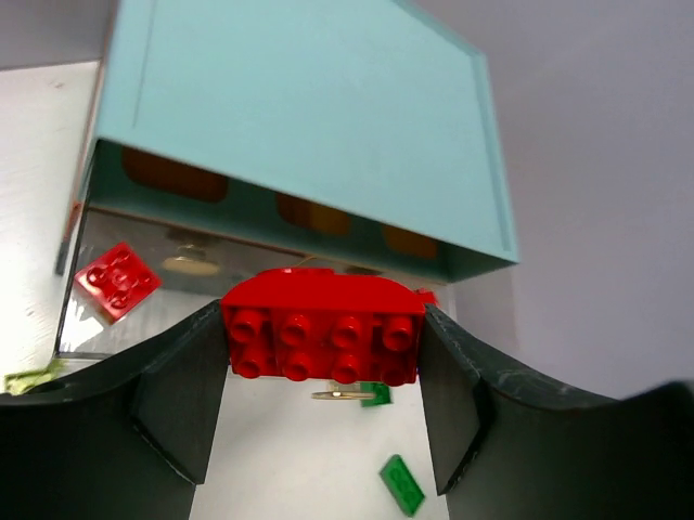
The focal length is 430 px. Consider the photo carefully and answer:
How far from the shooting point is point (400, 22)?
371 millimetres

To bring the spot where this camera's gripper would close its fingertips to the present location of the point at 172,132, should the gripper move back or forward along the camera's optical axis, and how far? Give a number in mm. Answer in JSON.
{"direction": "forward", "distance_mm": 61}

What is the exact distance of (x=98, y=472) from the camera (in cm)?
6.7

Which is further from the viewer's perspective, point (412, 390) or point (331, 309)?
point (412, 390)

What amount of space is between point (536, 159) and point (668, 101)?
0.138 metres

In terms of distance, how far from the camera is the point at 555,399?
66 mm

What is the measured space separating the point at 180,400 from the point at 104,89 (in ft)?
0.544

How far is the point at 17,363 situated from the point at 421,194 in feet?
1.115

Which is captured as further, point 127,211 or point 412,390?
point 412,390

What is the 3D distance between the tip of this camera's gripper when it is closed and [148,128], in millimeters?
130

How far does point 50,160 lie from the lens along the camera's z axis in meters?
0.388

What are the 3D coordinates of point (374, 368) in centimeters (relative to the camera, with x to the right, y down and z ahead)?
(1.1, 3.3, 13.5)

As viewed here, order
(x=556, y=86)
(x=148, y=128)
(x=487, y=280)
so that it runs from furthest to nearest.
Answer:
(x=487, y=280)
(x=556, y=86)
(x=148, y=128)

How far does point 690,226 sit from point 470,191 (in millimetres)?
291

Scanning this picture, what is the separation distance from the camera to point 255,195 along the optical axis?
31.7cm

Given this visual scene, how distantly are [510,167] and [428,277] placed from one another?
24.2 cm

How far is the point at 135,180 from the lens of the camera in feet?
0.874

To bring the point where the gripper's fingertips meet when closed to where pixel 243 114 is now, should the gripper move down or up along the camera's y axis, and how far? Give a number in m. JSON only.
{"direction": "up", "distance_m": 0.102}

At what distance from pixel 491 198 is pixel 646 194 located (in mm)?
231

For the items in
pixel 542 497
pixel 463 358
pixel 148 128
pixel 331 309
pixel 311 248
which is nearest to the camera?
pixel 542 497

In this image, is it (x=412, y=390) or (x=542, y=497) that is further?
(x=412, y=390)

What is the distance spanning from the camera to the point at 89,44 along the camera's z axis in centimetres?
41.7

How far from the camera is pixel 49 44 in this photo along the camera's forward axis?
39.1 cm

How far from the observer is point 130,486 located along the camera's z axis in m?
0.077

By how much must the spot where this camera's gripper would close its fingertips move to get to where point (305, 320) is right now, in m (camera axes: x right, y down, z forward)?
(-0.005, 0.000, -0.021)

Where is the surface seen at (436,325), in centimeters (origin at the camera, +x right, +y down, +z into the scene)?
(2.7, 1.7, 11.8)

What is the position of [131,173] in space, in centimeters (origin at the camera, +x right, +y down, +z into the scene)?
(-13.0, -5.7, 26.6)
